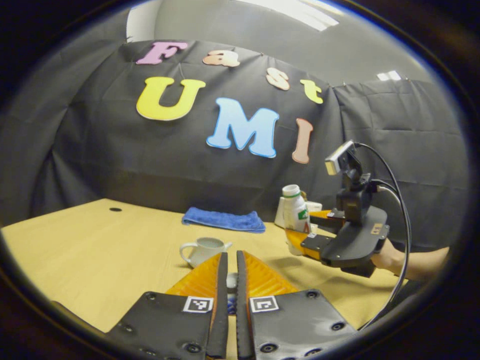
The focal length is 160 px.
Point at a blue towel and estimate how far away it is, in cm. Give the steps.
Location: (246, 222)
Edges: (185, 213), (263, 223)
Size in the image = √((263 − 185)² + (223 − 213)²) = 79 px
Actual size ≈ 36.4 cm
Depth = focal length × actual size ÷ size in the image = 160 × 36.4 ÷ 79 = 73.7 cm
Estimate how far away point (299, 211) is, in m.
0.277
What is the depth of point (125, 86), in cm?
64.8
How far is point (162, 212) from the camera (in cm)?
75.2
